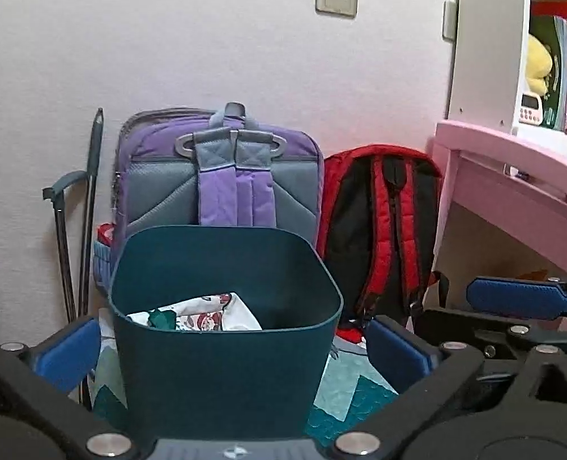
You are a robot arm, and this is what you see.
Next: the point at 196,250 or the point at 548,291, which is closer to the camera? The point at 548,291, by the look of it.
Compute the depth of the point at 276,103 in camera coordinates. Around 74.4 centimetres.
Find the distance between the point at 220,275 and the camera. It's roughly 54.7 centimetres from the lens.
Camera distance of the point at 96,426? The camera is 6.2 centimetres from the point at 96,426.
Camera-to-point at 482,261 range? Close to 105.1 centimetres.
Work out how far the point at 537,95 is from the camera's viewpoint. Close to 68.5 centimetres.
How far does the point at 196,250 sit from the point at 482,261? Around 83.2 centimetres.
